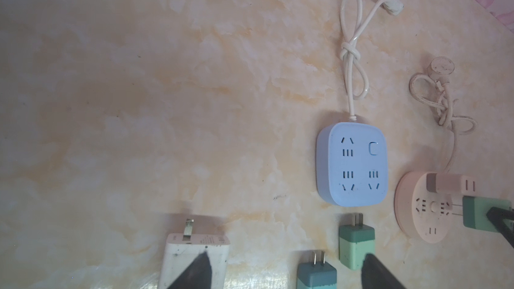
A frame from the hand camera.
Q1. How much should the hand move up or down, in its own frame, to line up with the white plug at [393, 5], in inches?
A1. 5.2 up

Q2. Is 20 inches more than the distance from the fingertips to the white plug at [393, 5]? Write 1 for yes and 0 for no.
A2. 1

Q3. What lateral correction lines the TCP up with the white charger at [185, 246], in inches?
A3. 3.2 left

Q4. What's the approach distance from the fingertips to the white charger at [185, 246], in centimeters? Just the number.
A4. 6.0

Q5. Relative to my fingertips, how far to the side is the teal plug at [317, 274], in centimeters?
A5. 3.9 right

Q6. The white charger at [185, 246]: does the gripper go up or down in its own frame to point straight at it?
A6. down

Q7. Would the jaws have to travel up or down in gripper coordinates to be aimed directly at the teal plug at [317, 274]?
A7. down

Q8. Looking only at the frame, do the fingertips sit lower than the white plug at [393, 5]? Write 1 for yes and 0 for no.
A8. 1

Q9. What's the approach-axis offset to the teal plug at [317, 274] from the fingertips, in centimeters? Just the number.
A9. 8.4

